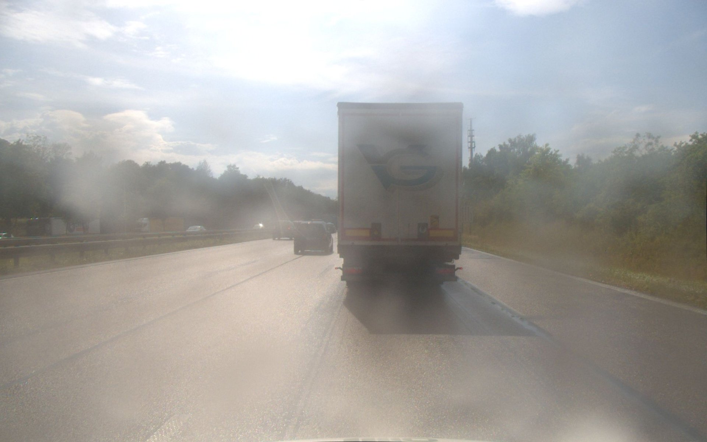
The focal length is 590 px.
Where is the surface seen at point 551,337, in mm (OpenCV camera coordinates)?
(2593, 1535, 8007)

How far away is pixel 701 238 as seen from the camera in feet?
81.6

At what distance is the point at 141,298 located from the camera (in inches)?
449

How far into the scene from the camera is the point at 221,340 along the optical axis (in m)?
7.59

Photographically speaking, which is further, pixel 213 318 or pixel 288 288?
pixel 288 288

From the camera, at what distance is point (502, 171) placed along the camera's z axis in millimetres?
11692

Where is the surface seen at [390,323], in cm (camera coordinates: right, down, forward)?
(48, 152, 899)

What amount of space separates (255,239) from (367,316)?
4099 cm

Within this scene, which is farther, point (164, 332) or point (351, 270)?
point (351, 270)

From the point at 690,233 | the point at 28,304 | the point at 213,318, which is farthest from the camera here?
the point at 690,233

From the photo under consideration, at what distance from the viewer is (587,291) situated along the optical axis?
44.4 ft

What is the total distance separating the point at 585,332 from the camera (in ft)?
28.6

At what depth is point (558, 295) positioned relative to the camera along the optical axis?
12.5 meters

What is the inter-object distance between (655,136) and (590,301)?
1016 inches

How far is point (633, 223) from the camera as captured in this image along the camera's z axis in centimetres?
3281

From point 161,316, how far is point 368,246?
4.33m

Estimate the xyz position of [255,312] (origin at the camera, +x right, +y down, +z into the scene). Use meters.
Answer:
(-1.76, 1.53, 10.08)

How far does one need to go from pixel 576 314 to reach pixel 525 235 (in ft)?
138

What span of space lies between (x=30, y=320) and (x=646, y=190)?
105 feet

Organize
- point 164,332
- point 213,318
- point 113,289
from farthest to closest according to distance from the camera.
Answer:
point 113,289 > point 213,318 > point 164,332

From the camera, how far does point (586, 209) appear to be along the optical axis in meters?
39.3

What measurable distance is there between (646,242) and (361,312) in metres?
22.7
